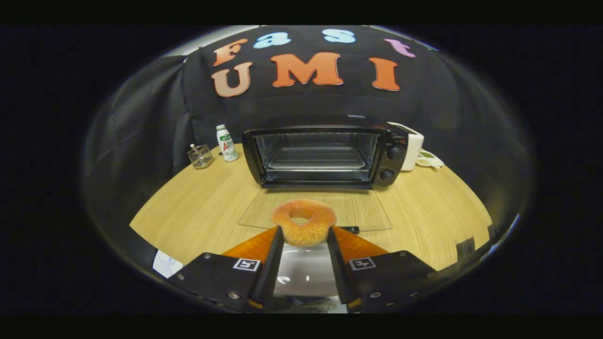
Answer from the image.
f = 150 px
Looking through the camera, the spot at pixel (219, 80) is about 698 mm away.
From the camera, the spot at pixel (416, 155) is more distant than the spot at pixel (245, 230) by 117 mm.
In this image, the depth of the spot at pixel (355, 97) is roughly 711 mm.
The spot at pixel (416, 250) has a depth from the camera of 190 mm.
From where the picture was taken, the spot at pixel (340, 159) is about 399 mm away.
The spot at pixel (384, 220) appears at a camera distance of 276 mm.
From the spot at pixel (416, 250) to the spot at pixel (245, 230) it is 338 mm.
